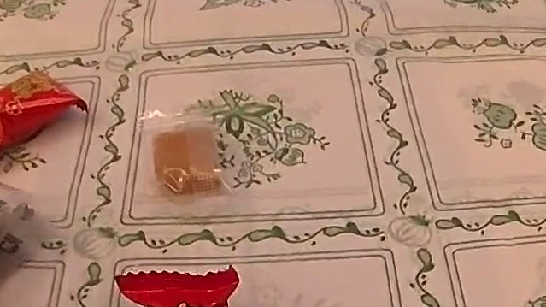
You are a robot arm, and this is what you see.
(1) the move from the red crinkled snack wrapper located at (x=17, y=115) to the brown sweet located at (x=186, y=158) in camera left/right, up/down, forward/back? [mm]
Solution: 61 mm to the right, 16 mm down and 11 mm back.
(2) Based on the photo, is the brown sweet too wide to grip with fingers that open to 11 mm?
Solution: Yes.
